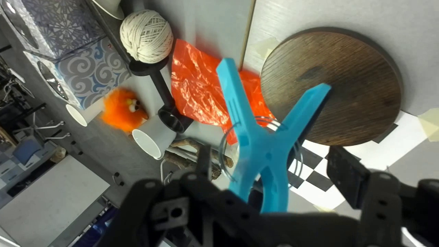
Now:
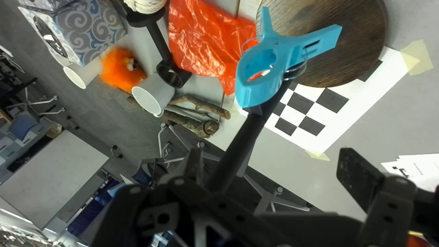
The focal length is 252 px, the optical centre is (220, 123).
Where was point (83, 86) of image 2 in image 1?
[85, 124]
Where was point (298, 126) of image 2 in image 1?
[305, 180]
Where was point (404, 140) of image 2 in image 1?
hidden
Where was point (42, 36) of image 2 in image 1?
[45, 79]
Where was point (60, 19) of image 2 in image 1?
[63, 65]
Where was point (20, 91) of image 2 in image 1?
[28, 115]
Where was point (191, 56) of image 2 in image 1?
[193, 104]
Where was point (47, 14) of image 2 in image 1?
[50, 61]
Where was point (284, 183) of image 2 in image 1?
hidden
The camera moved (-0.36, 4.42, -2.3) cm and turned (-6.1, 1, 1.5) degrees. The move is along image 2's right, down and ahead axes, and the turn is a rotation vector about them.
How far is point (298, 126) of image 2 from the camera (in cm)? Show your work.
In image 1: (305, 180)
Lens distortion: small
With the camera's turn undone = (305, 180) rotated by (6.1, -1, -1.5) degrees = (300, 150)
Disparity in y = 150 − 126 = 24 px
Pixels from centre = 150 − 123 = 27 px
Depth = (focal length × move down − pixels from centre × move ahead) ÷ disparity = (252 × 4.42 − 27 × (-2.3)) ÷ 24 = (1113.84 − (-62.1)) ÷ 24 = 1175.94 ÷ 24 = 49.0 cm
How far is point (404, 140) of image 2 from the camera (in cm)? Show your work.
In image 1: hidden, so can't triangulate
Estimated depth ≈ 38.6 cm
